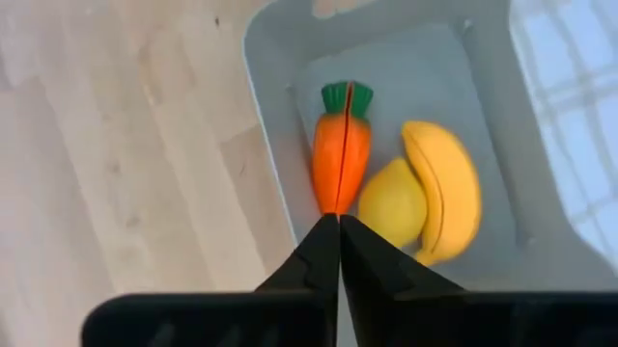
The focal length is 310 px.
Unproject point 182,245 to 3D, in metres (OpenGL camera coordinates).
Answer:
(-0.106, -0.057, -0.257)

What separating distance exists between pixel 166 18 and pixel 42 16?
122mm

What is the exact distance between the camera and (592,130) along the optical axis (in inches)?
7.32

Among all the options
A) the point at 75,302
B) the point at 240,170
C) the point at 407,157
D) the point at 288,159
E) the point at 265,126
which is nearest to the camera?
the point at 265,126

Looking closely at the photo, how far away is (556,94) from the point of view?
18.6 cm

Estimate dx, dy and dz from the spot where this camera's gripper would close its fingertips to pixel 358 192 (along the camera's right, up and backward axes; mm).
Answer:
(22, 9, -102)

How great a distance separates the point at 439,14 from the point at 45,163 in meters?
0.345

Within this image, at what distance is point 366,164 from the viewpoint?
20.3cm

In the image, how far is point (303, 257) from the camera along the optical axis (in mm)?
72

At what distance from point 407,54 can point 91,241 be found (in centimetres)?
30.3

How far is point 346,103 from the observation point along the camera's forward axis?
19.4 centimetres

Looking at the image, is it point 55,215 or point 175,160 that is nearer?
point 175,160

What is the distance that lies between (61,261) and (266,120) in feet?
0.836

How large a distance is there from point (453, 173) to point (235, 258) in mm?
172

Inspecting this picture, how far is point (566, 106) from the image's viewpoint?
18.6cm

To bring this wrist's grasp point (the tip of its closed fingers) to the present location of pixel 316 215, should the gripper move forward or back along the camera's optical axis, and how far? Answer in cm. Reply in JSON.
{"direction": "forward", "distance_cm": 9.0}

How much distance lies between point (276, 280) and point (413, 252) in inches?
6.51

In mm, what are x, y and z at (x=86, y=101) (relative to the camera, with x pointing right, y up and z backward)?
(-196, 66, -270)

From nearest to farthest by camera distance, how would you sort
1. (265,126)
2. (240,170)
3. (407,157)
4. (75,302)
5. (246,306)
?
(246,306) → (265,126) → (407,157) → (240,170) → (75,302)

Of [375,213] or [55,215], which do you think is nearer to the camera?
[375,213]

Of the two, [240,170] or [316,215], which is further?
[240,170]

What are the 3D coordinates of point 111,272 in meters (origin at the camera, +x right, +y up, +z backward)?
(-0.175, -0.083, -0.271)

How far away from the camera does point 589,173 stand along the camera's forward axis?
18.9cm

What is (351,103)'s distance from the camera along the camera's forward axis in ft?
0.637

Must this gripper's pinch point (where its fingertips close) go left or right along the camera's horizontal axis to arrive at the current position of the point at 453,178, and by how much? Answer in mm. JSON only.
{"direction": "right", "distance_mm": 75}

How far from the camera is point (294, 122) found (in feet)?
0.744

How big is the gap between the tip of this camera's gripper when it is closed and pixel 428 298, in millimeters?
65
